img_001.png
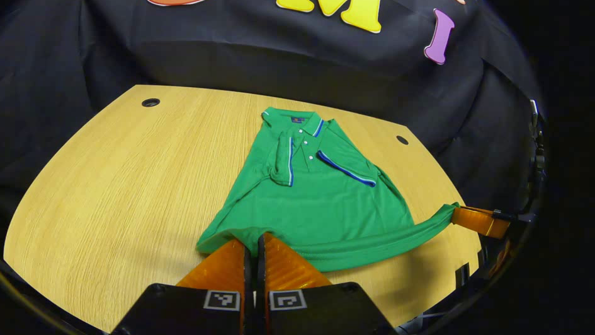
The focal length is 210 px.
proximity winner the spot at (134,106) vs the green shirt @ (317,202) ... the green shirt @ (317,202)
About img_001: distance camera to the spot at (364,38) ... 48 cm
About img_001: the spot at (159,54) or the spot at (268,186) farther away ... the spot at (159,54)
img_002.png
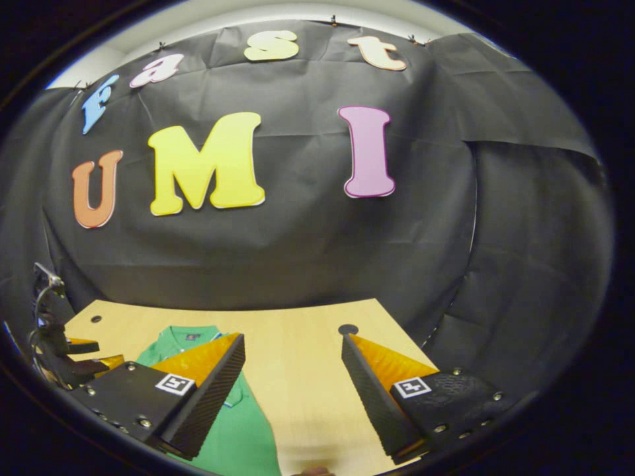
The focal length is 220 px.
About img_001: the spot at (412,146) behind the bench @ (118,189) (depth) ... 41 cm
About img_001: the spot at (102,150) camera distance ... 26 cm
